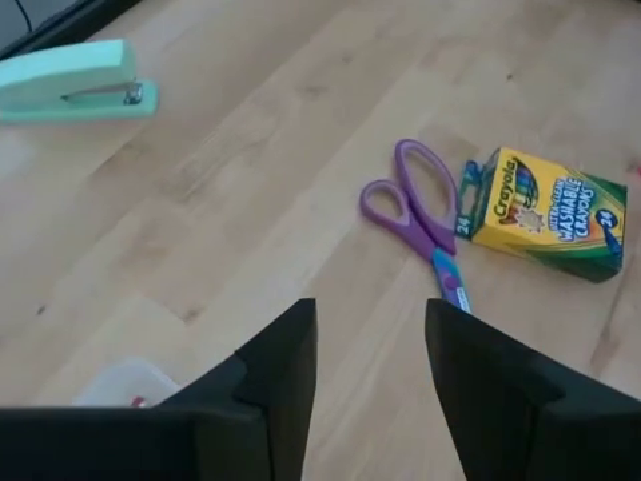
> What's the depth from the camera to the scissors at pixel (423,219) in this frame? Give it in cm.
around 31.4 cm
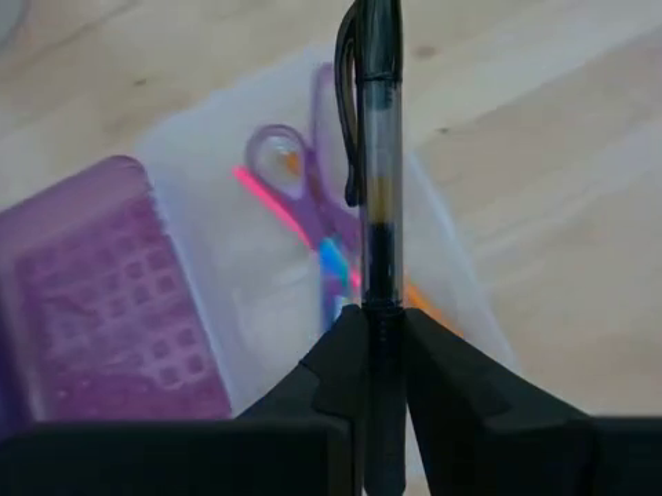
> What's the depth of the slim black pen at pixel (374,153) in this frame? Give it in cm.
around 9.9 cm
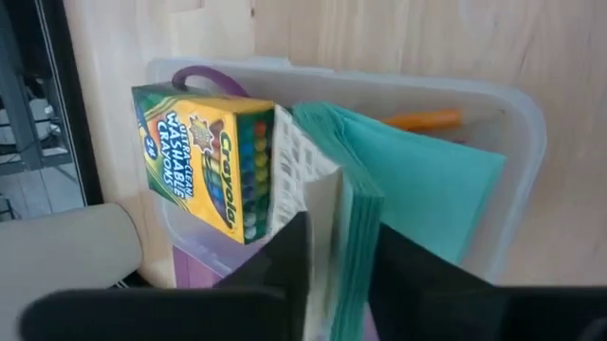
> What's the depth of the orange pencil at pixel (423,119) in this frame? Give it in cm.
around 13.3 cm
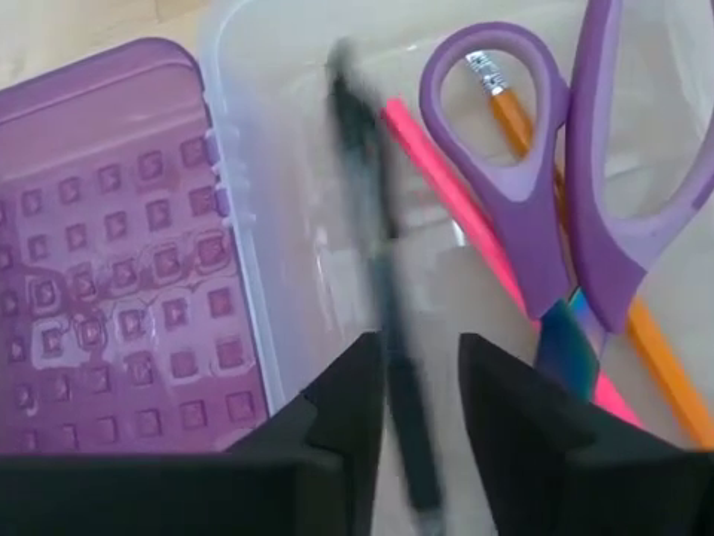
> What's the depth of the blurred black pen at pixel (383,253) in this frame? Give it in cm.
around 14.5 cm
